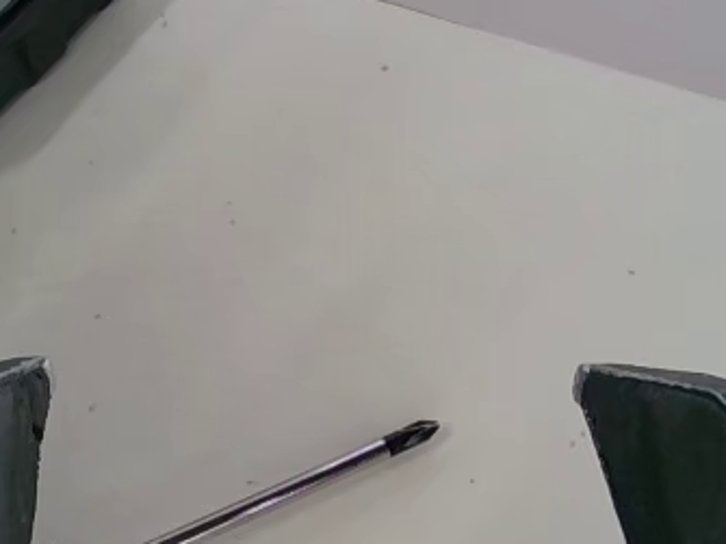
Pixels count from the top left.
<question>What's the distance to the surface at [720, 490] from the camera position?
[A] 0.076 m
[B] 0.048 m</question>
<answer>A</answer>
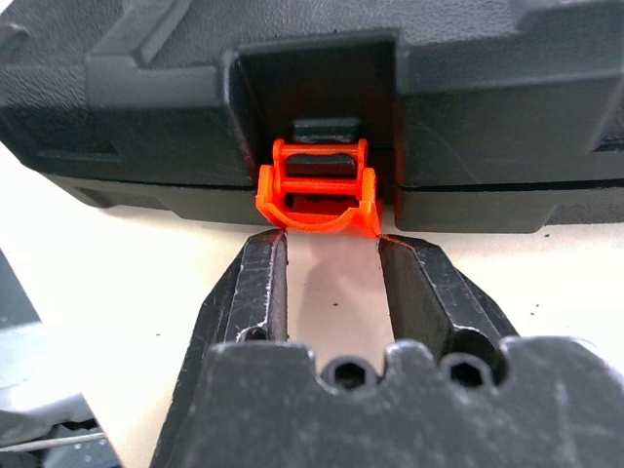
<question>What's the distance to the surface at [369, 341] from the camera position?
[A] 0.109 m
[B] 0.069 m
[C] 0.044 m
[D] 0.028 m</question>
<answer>A</answer>
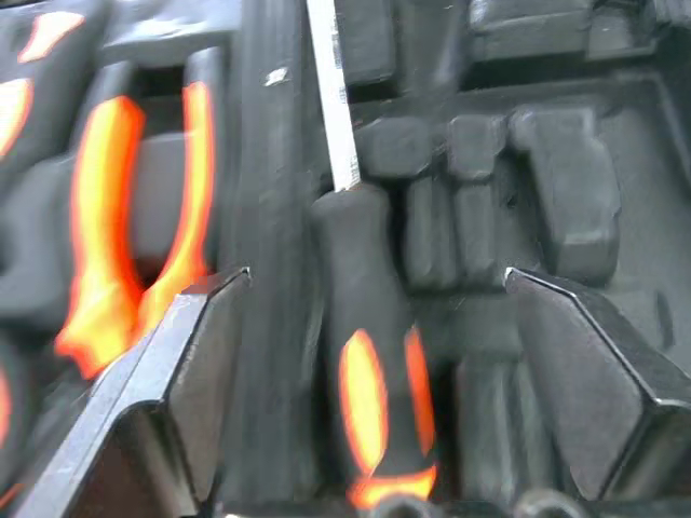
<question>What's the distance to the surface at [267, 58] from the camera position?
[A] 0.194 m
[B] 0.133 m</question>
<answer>B</answer>
